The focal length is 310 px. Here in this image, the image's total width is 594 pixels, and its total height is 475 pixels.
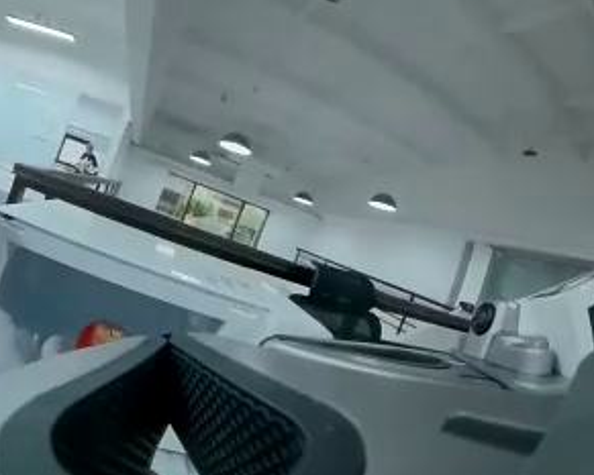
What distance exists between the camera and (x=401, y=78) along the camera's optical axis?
13.071 feet

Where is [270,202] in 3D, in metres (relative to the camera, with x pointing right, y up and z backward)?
(-0.555, 0.753, -6.900)

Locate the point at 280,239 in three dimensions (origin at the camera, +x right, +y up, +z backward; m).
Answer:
(-0.346, -0.047, -7.010)

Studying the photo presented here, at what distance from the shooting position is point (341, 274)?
53.25 inches

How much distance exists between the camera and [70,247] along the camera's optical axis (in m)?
0.28

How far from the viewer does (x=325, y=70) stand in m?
4.05

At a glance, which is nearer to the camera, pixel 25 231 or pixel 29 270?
pixel 25 231

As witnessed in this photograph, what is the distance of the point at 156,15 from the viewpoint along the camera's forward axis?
1.62 m

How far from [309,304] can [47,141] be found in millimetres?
4710

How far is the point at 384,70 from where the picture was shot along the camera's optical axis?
153.51 inches

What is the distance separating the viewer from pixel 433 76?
3.81m

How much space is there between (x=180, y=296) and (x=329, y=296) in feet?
3.29

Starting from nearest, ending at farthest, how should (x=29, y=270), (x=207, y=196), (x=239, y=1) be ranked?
1. (x=29, y=270)
2. (x=239, y=1)
3. (x=207, y=196)

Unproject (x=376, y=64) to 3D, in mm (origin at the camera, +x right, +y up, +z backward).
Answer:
(1145, 2116, -3811)

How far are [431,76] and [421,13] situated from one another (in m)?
1.05

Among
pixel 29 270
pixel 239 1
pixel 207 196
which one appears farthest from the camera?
pixel 207 196

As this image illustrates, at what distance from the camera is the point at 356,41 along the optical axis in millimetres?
3464

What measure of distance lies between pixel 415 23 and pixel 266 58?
1935 millimetres

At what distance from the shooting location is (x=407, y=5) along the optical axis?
2787 mm

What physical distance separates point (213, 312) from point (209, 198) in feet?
20.00

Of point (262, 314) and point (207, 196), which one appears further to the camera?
point (207, 196)

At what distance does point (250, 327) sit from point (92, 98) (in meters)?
5.34
